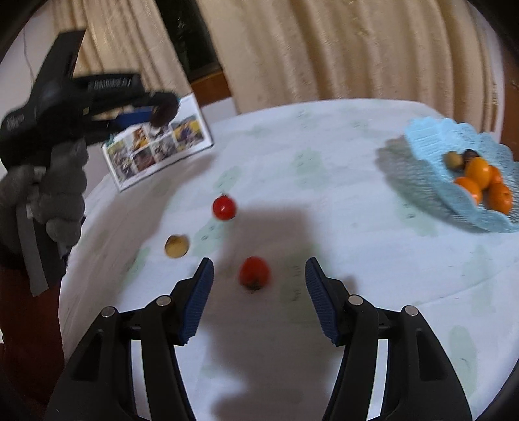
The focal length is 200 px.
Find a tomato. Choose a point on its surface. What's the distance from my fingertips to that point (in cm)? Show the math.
Where the fingertips would meet: pixel (258, 267), depth ≈ 12.9 cm
Tomato: pixel (224, 206), depth ≈ 22.5 cm
Ahead = object depth - fingertip depth = 22.5 - 12.9 = 9.6 cm
Right of the fingertips ≈ -3.8 cm
Down from the fingertips ≈ -4.3 cm
Total distance = √(ahead² + right² + down²) = √(9.6² + (-3.8)² + (-4.3)²) = 11.2 cm
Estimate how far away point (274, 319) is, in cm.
13.6
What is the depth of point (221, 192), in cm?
28.6
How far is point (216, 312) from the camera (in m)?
0.153
